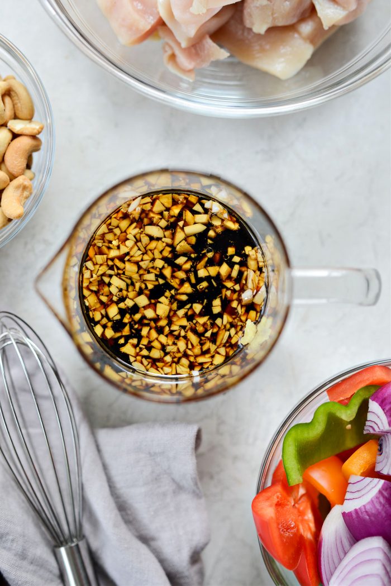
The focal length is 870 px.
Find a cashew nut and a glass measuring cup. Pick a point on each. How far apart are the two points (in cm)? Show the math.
Cashew nut: pixel (20, 99), depth ≈ 37.9 cm
Glass measuring cup: pixel (275, 299), depth ≈ 37.9 cm
Offset across the image ≈ 14.0 cm
Depth offset = 37.9 − 37.9 = 0.0 cm
Total distance = √(offset across the image² + depth offset²) = √(14.0² + 0.0²) = 14.0 cm
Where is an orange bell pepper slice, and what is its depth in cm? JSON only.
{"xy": [328, 479], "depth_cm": 35.6}
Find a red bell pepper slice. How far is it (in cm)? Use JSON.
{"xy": [279, 524], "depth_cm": 34.9}
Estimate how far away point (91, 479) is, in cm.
39.7
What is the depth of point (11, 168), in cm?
37.3
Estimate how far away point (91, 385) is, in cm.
41.4
